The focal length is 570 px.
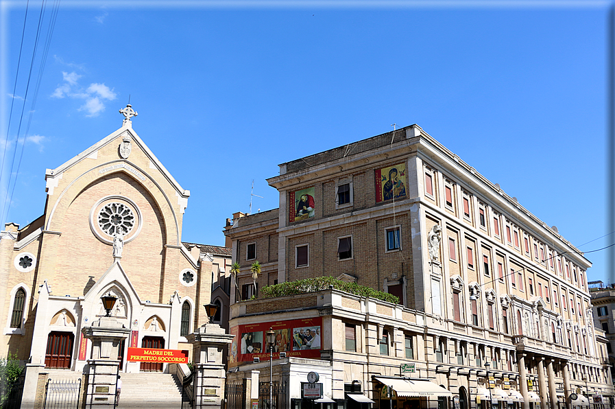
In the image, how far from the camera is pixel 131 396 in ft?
98.3

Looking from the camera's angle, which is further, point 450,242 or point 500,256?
point 500,256

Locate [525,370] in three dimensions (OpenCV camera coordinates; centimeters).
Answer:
(1714, 1307, 4469)

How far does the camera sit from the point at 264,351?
30.5 metres

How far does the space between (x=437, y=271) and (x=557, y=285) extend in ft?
94.2

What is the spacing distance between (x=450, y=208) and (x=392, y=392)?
1591 cm

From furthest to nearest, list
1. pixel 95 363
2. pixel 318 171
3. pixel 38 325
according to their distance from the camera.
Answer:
1. pixel 318 171
2. pixel 38 325
3. pixel 95 363

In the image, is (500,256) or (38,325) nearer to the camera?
(38,325)

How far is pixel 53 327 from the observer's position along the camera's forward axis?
1433 inches

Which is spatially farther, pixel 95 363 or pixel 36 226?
pixel 36 226

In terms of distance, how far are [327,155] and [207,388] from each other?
25.1 meters

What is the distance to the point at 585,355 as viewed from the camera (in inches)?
2395

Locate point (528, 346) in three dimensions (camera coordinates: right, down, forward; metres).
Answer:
(17.67, 11.35, 45.34)

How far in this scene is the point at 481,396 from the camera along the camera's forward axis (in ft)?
123

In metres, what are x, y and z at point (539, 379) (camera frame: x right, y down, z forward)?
(19.44, 14.59, 47.53)

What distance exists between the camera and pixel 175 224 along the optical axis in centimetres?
4406

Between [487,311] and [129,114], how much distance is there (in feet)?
103

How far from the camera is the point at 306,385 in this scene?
25188 mm

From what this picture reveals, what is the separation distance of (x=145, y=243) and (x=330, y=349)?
2025cm

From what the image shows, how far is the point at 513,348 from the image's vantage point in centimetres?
4409

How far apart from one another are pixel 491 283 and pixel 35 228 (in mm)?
34568

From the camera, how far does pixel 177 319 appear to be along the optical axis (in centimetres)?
4138

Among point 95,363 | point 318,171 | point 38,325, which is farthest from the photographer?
point 318,171
